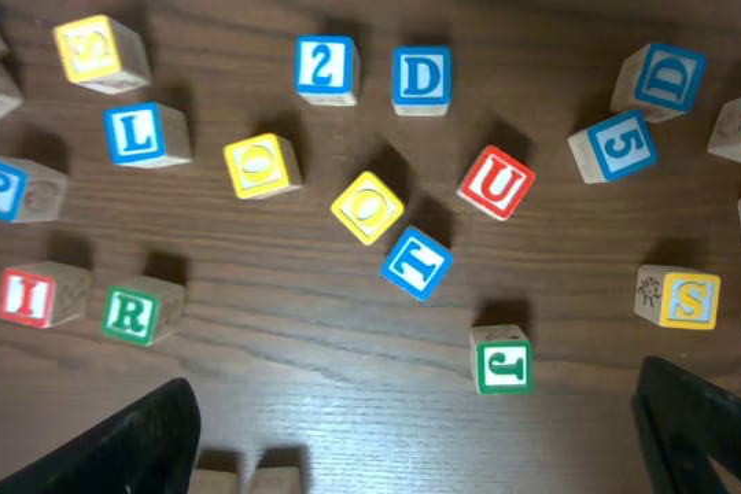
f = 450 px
Q1. Measured horizontally, which is nearer the right border of the photo: the green-faced cube at <144, 301> or the yellow cube at <368, 206>?
A1. The yellow cube

Q2. Were the green-faced cube at <144, 301> swapped with the red-faced cube at <498, 179>, would the green-faced cube at <144, 301> move toward the right side of the frame?
A2. Yes

Q3. Which of the red-faced cube at <498, 179> or the green-faced cube at <144, 301> has the larger y coordinate if y increases upward in the image?
A3. The red-faced cube

Q4. Scanning this photo from top to bottom, which of the red-faced cube at <498, 179> or the green-faced cube at <144, 301> do you reach last?
A4. The green-faced cube

Q5. Would a robot be mistaken if it reported that the red-faced cube at <498, 179> appears left of the yellow cube at <368, 206> in the camera image?
A5. Yes

